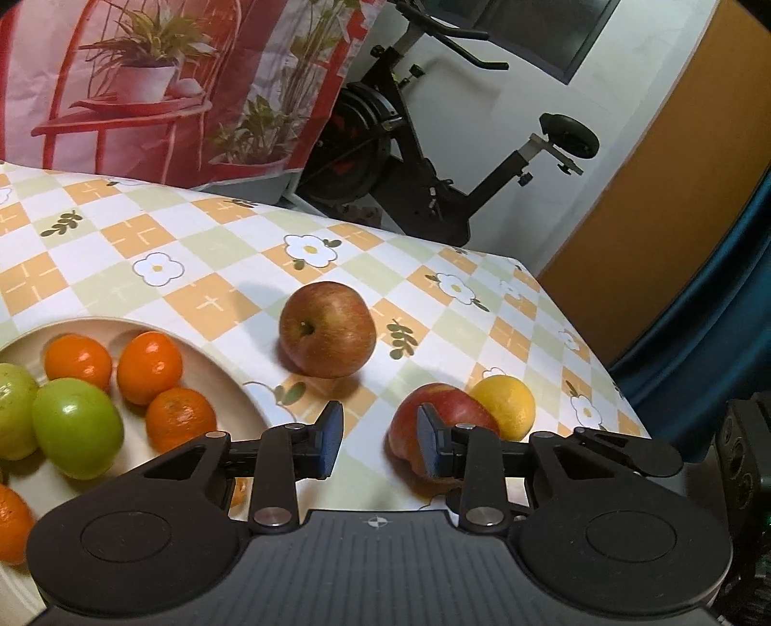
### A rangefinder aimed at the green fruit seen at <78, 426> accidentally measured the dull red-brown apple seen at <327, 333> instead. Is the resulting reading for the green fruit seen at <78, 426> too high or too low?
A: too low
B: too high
B

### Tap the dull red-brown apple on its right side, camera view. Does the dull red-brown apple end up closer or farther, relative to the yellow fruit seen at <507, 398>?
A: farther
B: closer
A

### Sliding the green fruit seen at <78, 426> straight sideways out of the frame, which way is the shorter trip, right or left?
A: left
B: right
A

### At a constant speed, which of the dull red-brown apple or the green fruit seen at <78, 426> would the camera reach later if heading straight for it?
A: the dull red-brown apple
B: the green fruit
A

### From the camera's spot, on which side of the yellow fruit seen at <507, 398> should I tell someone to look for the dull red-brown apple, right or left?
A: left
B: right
A

